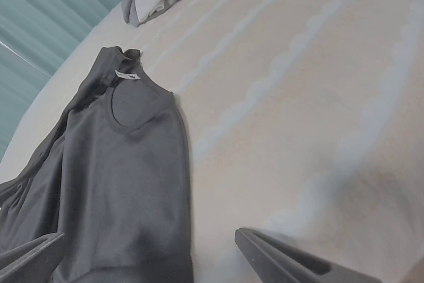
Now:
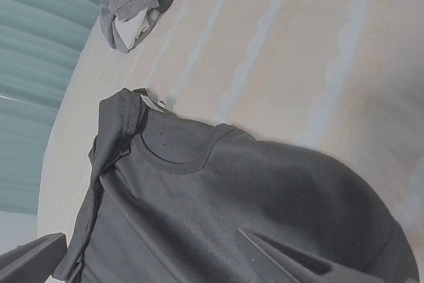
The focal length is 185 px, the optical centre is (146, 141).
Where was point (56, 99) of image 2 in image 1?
[54, 65]
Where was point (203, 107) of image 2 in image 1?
[186, 62]
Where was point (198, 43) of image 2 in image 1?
[198, 20]
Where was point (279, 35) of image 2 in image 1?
[262, 17]
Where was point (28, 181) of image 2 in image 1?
[1, 138]
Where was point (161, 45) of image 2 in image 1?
[168, 21]
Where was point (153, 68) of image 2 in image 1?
[154, 37]
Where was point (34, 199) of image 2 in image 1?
[1, 158]
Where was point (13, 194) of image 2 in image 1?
out of view
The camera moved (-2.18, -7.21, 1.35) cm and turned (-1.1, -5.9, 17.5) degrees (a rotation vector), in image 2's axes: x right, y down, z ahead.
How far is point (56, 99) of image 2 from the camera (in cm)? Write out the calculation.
Same point in image 1: (54, 65)
Lens distortion: too large to triangulate
Depth by eye ≈ 153.9 cm
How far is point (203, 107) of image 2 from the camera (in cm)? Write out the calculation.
Same point in image 1: (186, 62)
Lens distortion: too large to triangulate
Depth by eye ≈ 18.0 cm
